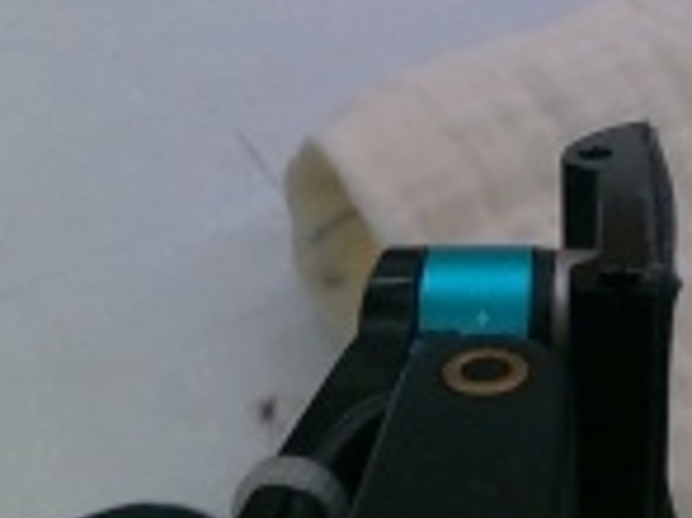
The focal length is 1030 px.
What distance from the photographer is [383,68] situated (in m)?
0.194

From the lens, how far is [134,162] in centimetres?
18.7

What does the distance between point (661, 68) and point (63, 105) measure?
106 millimetres

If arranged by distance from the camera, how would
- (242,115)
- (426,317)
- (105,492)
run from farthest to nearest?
(242,115) > (105,492) > (426,317)

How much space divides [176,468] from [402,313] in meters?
0.077

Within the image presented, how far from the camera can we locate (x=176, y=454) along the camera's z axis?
15.3 centimetres

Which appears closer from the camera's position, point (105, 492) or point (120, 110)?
point (105, 492)

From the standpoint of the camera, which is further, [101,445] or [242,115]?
[242,115]

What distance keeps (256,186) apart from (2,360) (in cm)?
4.5

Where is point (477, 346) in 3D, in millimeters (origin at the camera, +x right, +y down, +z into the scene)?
(10, 6, 74)

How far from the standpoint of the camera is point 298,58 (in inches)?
7.78

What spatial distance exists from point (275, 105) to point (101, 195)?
0.107ft

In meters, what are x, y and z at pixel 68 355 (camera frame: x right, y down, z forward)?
(-0.039, 0.014, 0.165)

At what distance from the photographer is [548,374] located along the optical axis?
0.069m

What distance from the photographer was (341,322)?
159 millimetres

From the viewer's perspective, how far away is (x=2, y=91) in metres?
0.200

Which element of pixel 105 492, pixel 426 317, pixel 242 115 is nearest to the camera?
pixel 426 317

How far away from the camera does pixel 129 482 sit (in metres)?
0.152

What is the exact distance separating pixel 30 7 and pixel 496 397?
0.172 m

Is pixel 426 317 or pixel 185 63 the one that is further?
pixel 185 63

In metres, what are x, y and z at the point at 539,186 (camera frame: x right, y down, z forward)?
(0.030, -0.011, 0.160)

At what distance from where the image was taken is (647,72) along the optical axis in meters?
0.167
